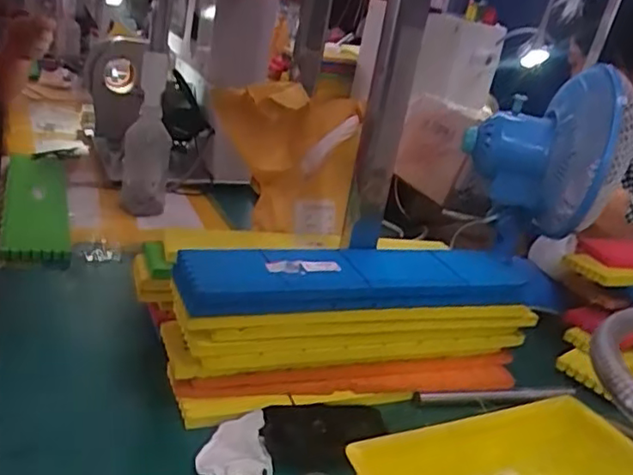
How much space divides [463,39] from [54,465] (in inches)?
38.34

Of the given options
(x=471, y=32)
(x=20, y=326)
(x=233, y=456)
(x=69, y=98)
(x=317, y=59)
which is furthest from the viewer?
(x=69, y=98)

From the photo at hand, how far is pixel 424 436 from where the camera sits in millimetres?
457

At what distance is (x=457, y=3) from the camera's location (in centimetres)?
115.7

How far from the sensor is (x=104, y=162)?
100.8cm

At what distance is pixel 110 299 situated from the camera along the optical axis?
0.672 m

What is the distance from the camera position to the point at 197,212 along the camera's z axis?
984 mm

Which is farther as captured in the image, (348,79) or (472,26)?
(348,79)

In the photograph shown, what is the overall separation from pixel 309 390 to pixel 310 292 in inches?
4.23

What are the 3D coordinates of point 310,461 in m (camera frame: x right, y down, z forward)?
(-0.005, 0.185, 0.503)

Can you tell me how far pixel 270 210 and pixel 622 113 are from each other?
419 millimetres

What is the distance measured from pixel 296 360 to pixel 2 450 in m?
0.242

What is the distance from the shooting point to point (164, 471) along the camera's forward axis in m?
0.468

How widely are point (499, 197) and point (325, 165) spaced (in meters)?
0.233

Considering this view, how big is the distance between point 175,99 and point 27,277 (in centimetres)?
49.0

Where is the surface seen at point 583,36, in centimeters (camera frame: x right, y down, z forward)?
(48.2, -36.3, 111.6)

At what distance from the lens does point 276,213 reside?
0.774 metres

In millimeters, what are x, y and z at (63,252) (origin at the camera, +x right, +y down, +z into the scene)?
(-298, 17, 715)

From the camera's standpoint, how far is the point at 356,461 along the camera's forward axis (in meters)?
0.423

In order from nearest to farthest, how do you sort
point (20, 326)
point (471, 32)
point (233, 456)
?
point (233, 456) < point (20, 326) < point (471, 32)

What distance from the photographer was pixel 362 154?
1.990 feet

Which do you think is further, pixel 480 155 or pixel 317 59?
pixel 317 59

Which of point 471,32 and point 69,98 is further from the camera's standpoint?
point 69,98
